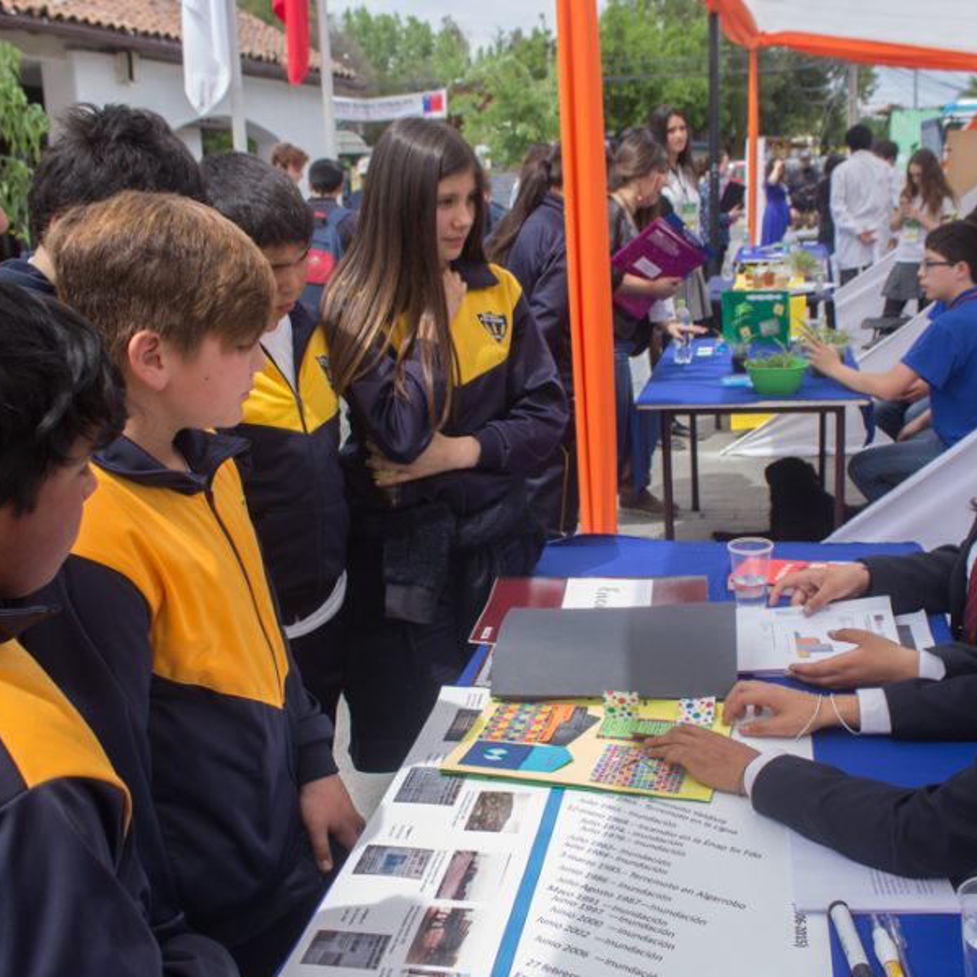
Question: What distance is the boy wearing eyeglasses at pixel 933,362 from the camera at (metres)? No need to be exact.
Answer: 4.0

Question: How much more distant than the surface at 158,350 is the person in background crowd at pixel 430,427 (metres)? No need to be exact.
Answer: 0.7

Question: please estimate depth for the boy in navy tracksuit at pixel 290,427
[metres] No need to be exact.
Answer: 2.5

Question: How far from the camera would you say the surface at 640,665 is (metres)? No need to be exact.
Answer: 2.3

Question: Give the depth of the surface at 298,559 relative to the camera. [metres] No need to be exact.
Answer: 2.6

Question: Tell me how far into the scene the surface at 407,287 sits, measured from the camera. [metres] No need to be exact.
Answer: 2.7

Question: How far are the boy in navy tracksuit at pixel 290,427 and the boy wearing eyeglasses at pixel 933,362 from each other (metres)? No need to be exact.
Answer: 2.1

